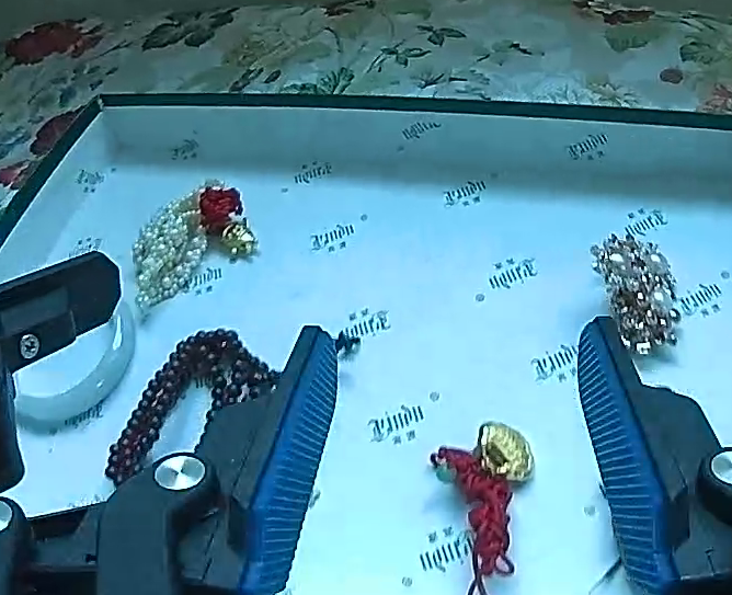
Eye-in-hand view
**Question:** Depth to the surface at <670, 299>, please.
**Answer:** 0.218 meters from the camera.

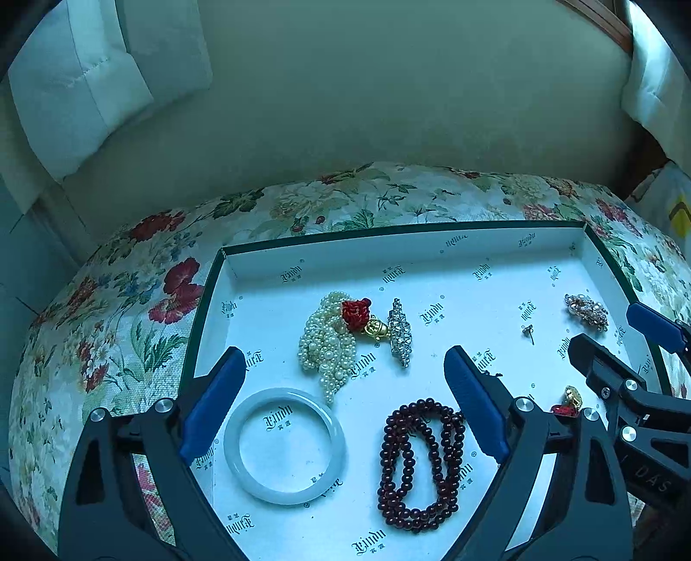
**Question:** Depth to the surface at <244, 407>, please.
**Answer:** 0.134 meters from the camera.

